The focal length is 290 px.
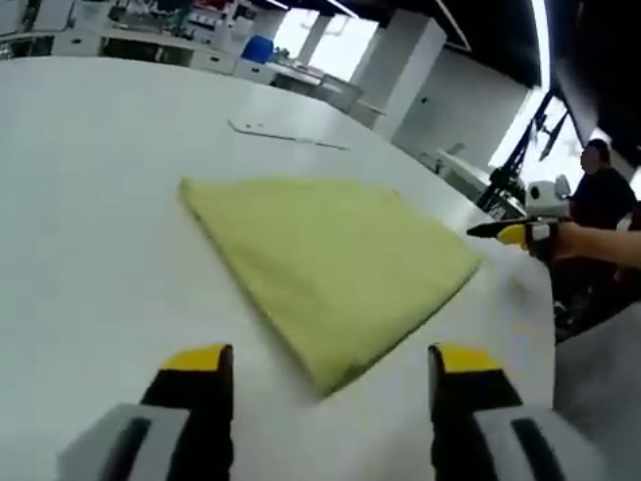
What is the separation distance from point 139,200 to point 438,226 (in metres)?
0.46

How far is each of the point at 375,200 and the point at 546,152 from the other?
1.80 m

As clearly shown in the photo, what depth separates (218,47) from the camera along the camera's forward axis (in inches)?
76.65

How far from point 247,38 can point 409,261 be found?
2.62 metres

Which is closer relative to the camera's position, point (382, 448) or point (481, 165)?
point (382, 448)

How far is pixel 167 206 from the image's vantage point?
0.22 metres

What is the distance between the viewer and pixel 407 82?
402.4 centimetres

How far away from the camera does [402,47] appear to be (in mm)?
3693

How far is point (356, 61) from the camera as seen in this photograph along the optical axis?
499.3 cm

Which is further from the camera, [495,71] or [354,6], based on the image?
[354,6]

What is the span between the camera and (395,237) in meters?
0.35

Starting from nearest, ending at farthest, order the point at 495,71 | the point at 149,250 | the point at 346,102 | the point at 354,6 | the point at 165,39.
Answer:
the point at 149,250 → the point at 165,39 → the point at 346,102 → the point at 495,71 → the point at 354,6

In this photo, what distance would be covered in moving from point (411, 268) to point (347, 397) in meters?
0.19

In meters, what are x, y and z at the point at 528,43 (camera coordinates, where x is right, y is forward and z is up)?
(3.029, 2.504, 2.840)

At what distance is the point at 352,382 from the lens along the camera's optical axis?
6.36 inches

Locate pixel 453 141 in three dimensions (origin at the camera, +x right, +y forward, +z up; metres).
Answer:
(2.451, 4.595, 1.808)

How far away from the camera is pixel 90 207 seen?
0.17m

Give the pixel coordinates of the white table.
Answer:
[34,251]
